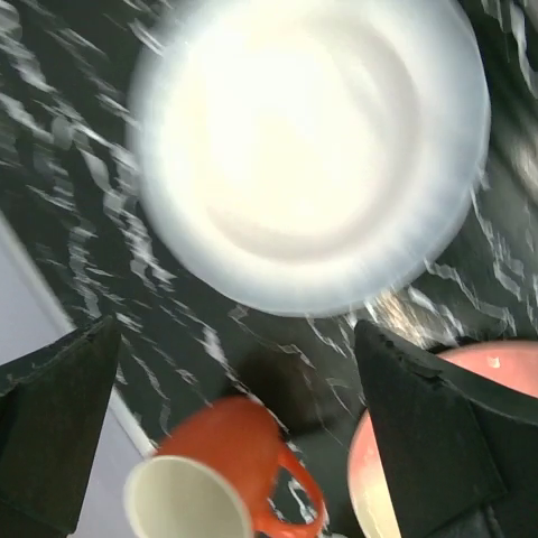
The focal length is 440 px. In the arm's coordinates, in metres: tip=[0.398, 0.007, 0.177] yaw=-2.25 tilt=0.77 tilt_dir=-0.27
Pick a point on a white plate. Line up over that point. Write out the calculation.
White plate: pixel (311, 212)
Spot straight below the gripper: (316, 270)
Gap right in the picture ≈ -0.008 m
Gap up in the picture ≈ 0.036 m
Picture right, in the arm's axes = (cos(yaw), sin(yaw)) = (cos(-2.25), sin(-2.25)) = (-0.628, -0.778)
Picture up, in the arm's axes = (-sin(yaw), cos(yaw)) = (0.778, -0.628)
Move = gap right × picture right + gap up × picture up = -0.008 × (-0.628, -0.778) + 0.036 × (0.778, -0.628) = (0.033, -0.016) m
New position = tip + move = (0.398, 0.007) + (0.033, -0.016) = (0.431, -0.009) m
Distance to move = √(0.033² + (-0.016)²) = 0.037 m
Lined up before the move (within 0.02 m)? 0.037 ≥ 0.02, so no
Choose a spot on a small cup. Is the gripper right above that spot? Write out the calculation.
Small cup: pixel (201, 467)
Spot straight below the gripper: (316, 270)
Gap right in the picture ≈ -0.047 m
Gap up in the picture ≈ -0.107 m
Picture right, in the arm's axes = (cos(yaw), sin(yaw)) = (cos(-2.25), sin(-2.25)) = (-0.628, -0.778)
Picture up, in the arm's axes = (-sin(yaw), cos(yaw)) = (0.778, -0.628)
Move = gap right × picture right + gap up × picture up = -0.047 × (-0.628, -0.778) + (-0.107) × (0.778, -0.628) = (-0.054, 0.104) m
New position = tip + move = (0.398, 0.007) + (-0.054, 0.104) = (0.344, 0.111) m
Distance to move = √((-0.054)² + 0.104²) = 0.117 m
Lined up (within 0.02 m)? 0.117 ≥ 0.02, so no
